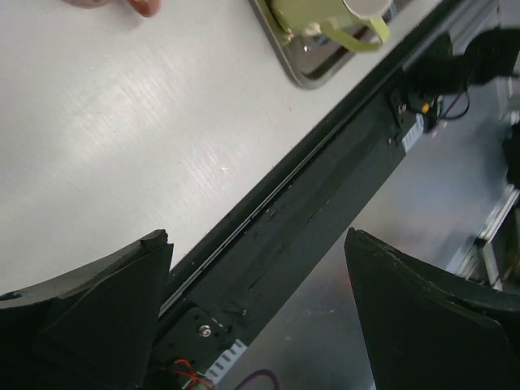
What lateral direction should the gripper take to approach the mug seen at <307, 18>?
Answer: Right.
Should the gripper translate right or left in the image frame to increase separation from the metal tray seen at <311, 60>?
Answer: Left.
